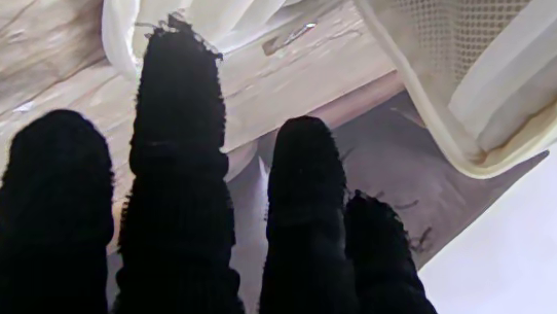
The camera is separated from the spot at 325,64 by 0.480 metres.
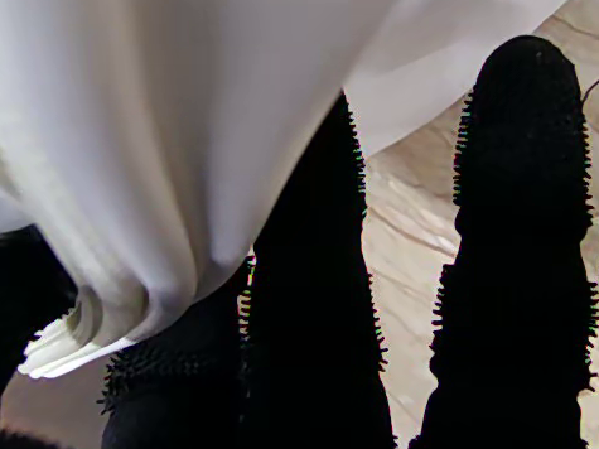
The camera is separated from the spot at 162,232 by 0.088 metres.
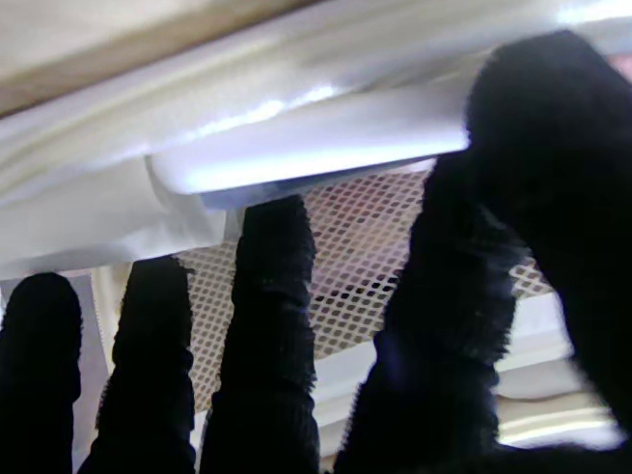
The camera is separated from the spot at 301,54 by 0.063 metres.
